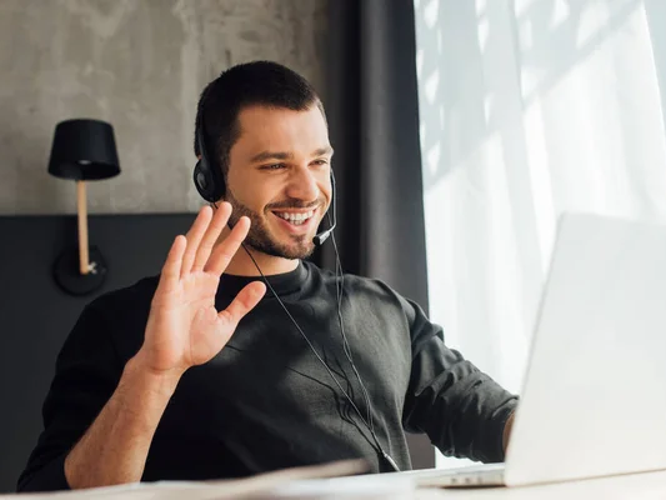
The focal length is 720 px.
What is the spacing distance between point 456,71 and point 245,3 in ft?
3.30

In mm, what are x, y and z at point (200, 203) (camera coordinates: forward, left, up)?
(2336, 429, 152)

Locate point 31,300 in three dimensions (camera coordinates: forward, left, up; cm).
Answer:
(217, 90, -15)

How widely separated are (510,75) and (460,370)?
67cm

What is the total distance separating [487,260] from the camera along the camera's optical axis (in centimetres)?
164

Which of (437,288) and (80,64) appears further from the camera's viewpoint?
(80,64)

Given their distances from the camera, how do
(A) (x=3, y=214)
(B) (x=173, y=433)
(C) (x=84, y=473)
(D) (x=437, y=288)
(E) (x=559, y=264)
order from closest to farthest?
1. (E) (x=559, y=264)
2. (C) (x=84, y=473)
3. (B) (x=173, y=433)
4. (D) (x=437, y=288)
5. (A) (x=3, y=214)

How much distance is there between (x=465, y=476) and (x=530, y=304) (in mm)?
968

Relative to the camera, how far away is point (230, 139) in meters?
1.34

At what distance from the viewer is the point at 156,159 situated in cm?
237

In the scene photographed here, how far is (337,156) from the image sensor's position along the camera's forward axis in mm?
2174

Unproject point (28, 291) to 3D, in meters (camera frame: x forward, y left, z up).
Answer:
(2.17, 0.91, -0.13)

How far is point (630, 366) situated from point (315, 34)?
2.10 meters

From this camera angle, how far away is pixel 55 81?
7.80ft

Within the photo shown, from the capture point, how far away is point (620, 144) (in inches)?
48.2

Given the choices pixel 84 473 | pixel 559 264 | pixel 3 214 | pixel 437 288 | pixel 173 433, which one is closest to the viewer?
pixel 559 264

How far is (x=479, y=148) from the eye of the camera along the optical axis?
65.5 inches

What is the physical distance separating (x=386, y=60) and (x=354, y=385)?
1135 mm

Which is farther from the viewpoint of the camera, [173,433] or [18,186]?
[18,186]

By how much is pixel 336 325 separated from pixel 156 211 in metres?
1.22

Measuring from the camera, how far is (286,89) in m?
1.36

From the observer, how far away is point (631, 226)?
1.71ft

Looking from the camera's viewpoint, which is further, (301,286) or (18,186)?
(18,186)
